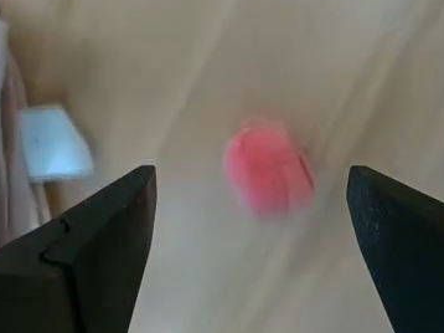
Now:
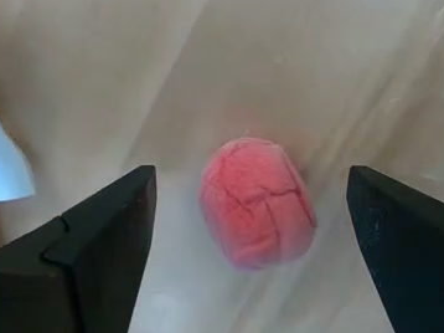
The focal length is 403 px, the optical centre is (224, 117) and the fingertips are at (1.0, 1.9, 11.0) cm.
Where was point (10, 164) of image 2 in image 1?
[74, 145]
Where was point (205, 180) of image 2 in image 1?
[228, 153]
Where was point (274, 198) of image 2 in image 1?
[282, 167]
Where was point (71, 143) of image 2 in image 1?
[123, 127]
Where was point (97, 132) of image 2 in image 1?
[143, 118]
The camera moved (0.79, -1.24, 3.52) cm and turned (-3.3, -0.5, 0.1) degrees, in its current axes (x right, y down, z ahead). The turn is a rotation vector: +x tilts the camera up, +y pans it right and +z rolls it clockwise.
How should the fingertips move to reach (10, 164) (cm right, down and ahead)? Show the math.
Match in image 1: (74, 145)
Lens distortion: small
Without the rotation = (74, 145) rotated by (3.3, 0.5, -0.1) degrees = (78, 122)
Parallax in x = 78 - 10 = 68 px
Pixels from centre = 78 - 224 = -146 px
Depth = (focal length * move right - pixels from centre * move ahead) / parallax = (403 * 0.79 - (-146) * 3.52) / 68 = (318.37 - (-513.92)) / 68 = 832.29 / 68 = 12.2 cm
Right of the camera = (x - centre x) * depth / focal length = (10 - 224) * 12.2 / 403 = -6.5 cm
Down from the camera = (y - centre y) * depth / focal length = (164 - 117) * 12.2 / 403 = 1.4 cm
Offset = (right, down, depth) - fingertips = (-6.5, 1.4, 12.2) - (1.0, 1.9, 11.0) = (-7.5, -0.5, 1.2) cm
Is that point where the fingertips would close? no
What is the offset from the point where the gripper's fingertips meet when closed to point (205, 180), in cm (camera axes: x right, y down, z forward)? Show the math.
Match in image 1: (228, 153)
Lens distortion: small
Without the rotation = (228, 153) rotated by (3.3, 0.5, -0.1) degrees = (232, 130)
Parallax in y = 130 - 180 = -50 px
Pixels from centre = 130 - 117 = 13 px
Depth = (focal length * move down - pixels from centre * move ahead) / parallax = (403 * (-1.24) - 13 * 3.52) / (-50) = (-499.72 - 45.76) / (-50) = -545.48 / (-50) = 10.9 cm
Right of the camera = (x - centre x) * depth / focal length = (205 - 224) * 10.9 / 403 = -0.5 cm
Down from the camera = (y - centre y) * depth / focal length = (180 - 117) * 10.9 / 403 = 1.7 cm
Offset = (right, down, depth) - fingertips = (-0.5, 1.7, 10.9) - (1.0, 1.9, 11.0) = (-1.5, -0.2, -0.1) cm
Is that point where the fingertips would close? yes
